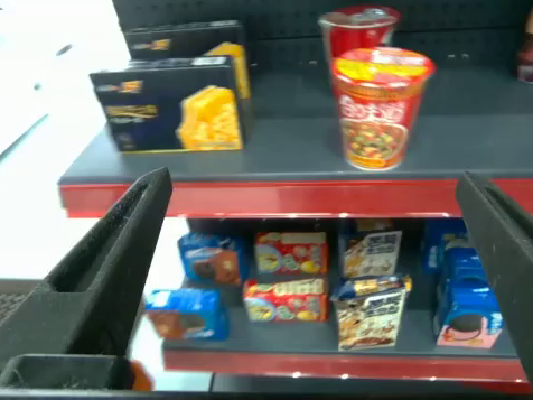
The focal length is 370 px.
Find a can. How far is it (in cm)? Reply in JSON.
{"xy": [380, 74], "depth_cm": 34.4}
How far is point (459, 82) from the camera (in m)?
0.56
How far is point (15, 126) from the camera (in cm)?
197.3
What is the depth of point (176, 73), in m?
0.38
